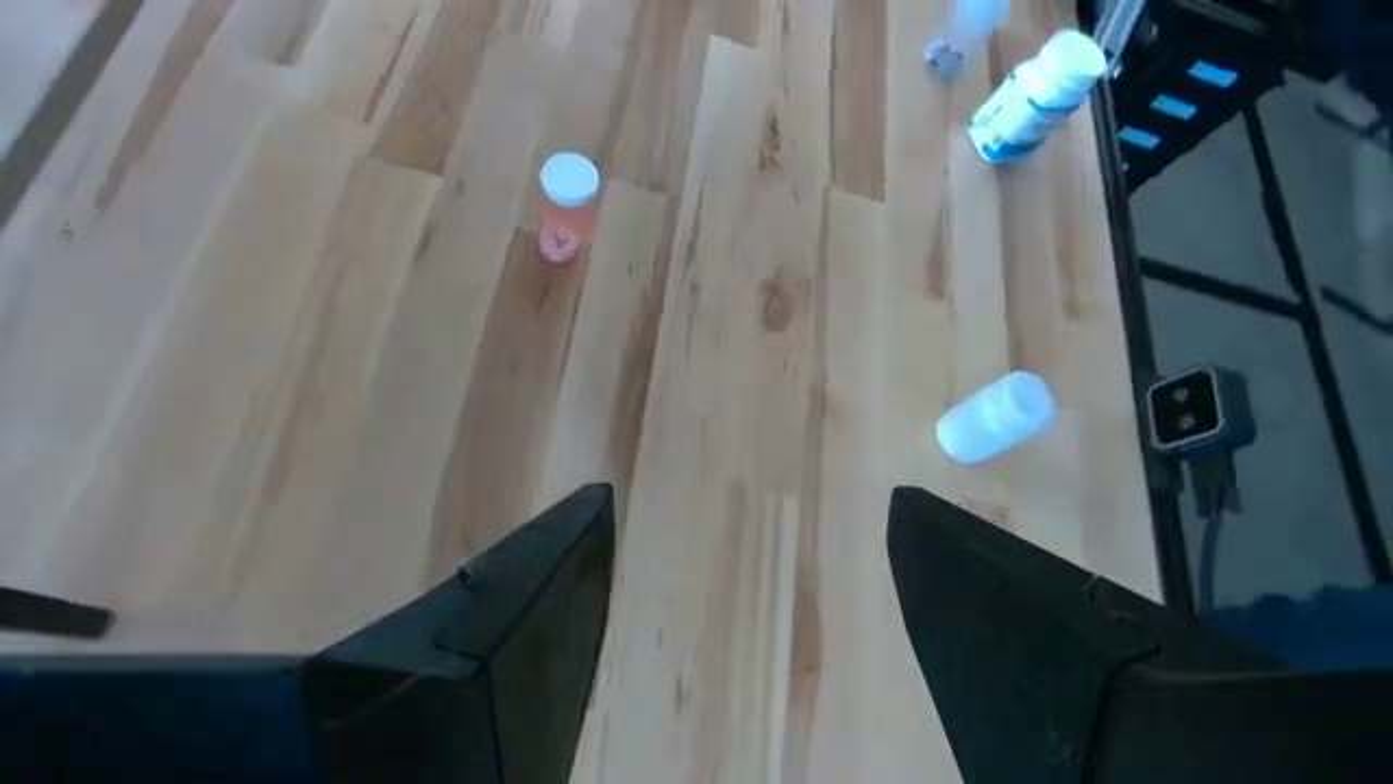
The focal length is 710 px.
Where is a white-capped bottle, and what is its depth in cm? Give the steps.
Position in the image: (1004, 414)
Endpoints: (943, 448), (1048, 390)
Size in the image = √((1048 - 943)² + (448 - 390)²) = 120 px
Physical size ≈ 6.6 cm
Distance = focal length · physical size / size in the image = 710 · 6.6 / 120 = 39.0 cm
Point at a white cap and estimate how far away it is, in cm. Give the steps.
Position in the image: (569, 177)
Endpoints: (540, 180), (599, 180)
Size in the image = 599 - 540 = 59 px
Physical size ≈ 2.7 cm
Distance = focal length · physical size / size in the image = 710 · 2.7 / 59 = 32.5 cm
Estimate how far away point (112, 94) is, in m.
0.345
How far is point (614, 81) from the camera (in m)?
0.436
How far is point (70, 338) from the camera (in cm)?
30.1
